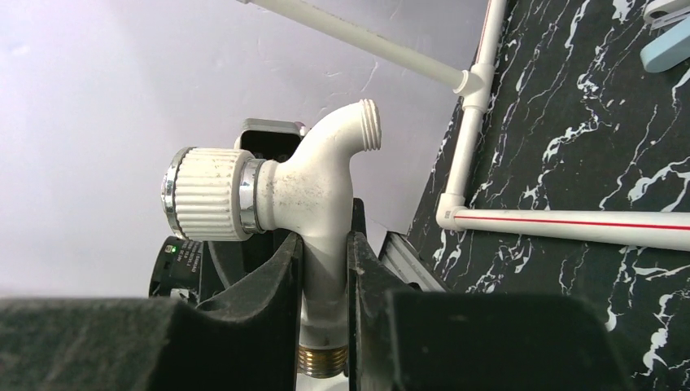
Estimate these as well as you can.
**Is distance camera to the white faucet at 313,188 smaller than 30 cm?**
yep

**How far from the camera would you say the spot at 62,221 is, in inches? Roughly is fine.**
~23 in

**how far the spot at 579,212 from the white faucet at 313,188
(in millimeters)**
~268 mm

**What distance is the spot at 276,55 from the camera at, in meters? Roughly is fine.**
~0.58 m

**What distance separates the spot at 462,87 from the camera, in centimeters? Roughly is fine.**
~49 cm

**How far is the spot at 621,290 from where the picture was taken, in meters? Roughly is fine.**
~0.27 m

